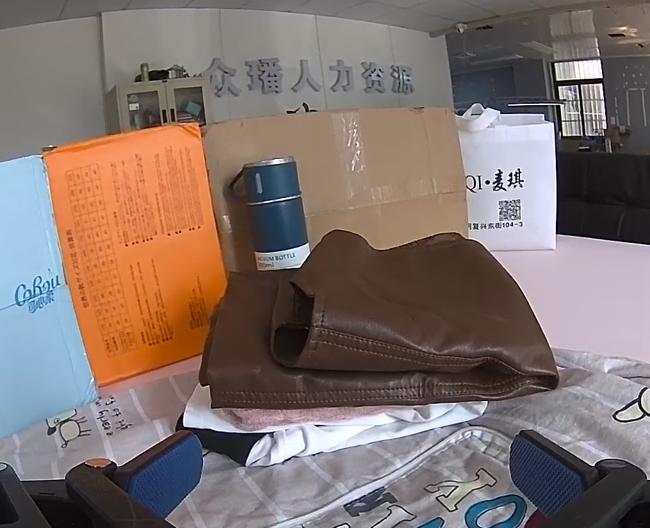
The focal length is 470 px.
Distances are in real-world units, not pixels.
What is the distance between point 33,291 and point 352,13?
5274 mm

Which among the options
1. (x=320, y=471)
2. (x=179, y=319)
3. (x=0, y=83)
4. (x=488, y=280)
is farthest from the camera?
(x=0, y=83)

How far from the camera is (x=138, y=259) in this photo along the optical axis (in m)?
0.54

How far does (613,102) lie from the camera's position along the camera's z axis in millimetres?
5453

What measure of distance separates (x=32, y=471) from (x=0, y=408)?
3.47 inches

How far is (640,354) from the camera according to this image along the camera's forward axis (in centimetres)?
39.5

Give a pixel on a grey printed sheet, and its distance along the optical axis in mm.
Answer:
[433, 509], 248 mm

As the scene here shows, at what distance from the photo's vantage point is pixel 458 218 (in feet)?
2.49

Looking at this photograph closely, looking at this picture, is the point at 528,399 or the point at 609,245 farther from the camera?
the point at 609,245

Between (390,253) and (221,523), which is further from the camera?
(390,253)

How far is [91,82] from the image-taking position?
3.57m

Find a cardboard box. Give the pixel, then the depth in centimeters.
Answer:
[344, 170], 66.1 centimeters

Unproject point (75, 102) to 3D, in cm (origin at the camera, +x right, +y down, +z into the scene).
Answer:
(-210.9, -141.2, 350.9)

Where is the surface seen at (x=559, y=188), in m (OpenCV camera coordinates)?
(0.955, -0.334, 1.794)

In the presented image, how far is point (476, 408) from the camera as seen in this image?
32.9 cm

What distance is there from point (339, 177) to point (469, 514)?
49.8 centimetres

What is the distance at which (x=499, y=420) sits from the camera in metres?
0.31

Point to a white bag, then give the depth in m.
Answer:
(507, 182), 0.838 m

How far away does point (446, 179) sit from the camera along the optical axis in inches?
29.04

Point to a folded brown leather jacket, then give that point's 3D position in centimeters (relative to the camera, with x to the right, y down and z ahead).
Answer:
(389, 330), at (3.9, 4.0, 29.0)

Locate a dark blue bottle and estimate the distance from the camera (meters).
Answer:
(276, 214), 0.544 meters
